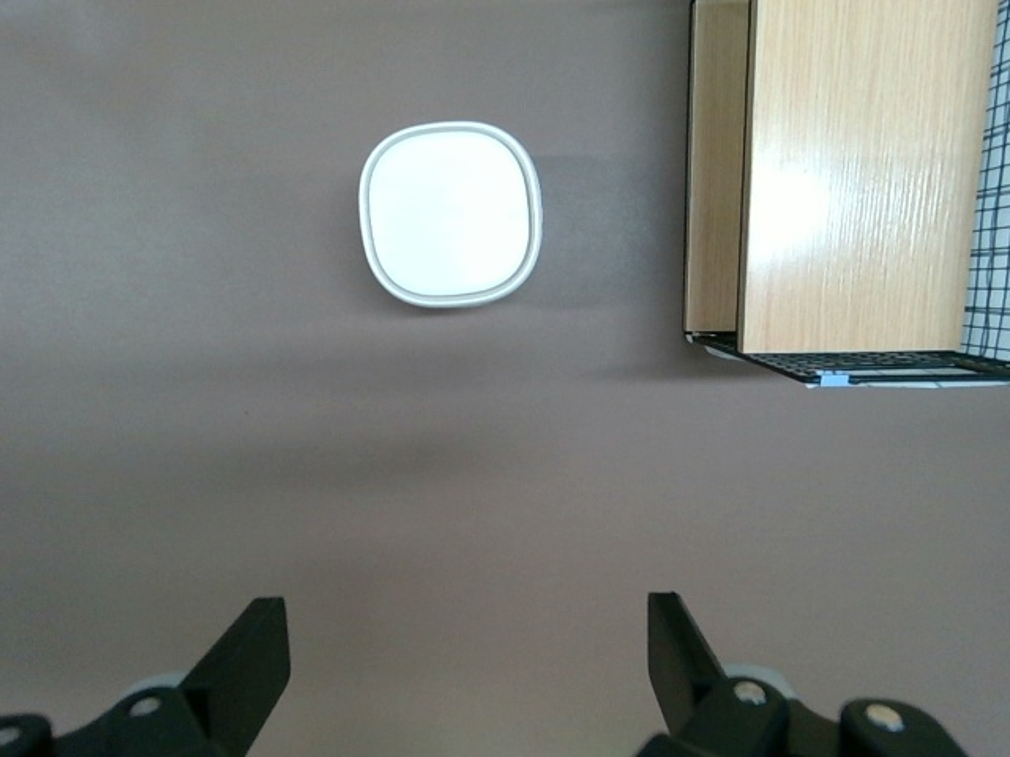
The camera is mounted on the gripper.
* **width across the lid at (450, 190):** 0.130 metres
